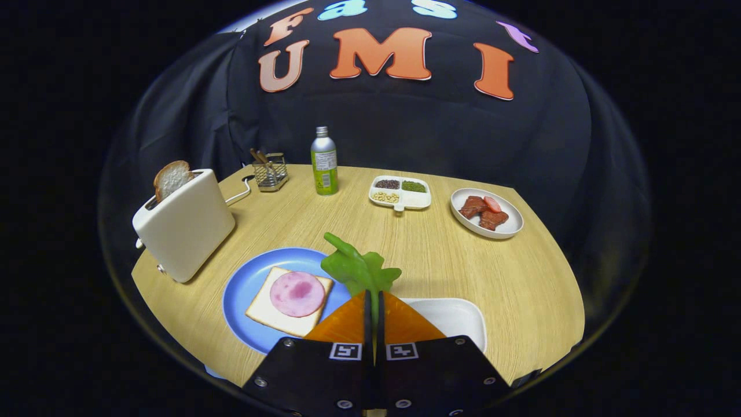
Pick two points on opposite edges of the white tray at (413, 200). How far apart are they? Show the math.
Physical size ~ 16.3 cm
Edge pixels: (369, 190), (431, 197)
Size in the image = sqrt((431 - 369)**2 + (197 - 190)**2) = 62 px
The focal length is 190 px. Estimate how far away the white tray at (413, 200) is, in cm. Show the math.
Distance = focal length * physical size / size in the image = 190 * 16.3 / 62 = 50.0 cm
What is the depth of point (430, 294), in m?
0.252
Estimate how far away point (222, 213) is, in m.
0.298
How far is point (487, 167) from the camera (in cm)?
62.9
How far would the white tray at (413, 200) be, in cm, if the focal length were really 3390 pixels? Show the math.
Distance = focal length * physical size / size in the image = 3390 * 16.3 / 62 = 891.2 cm
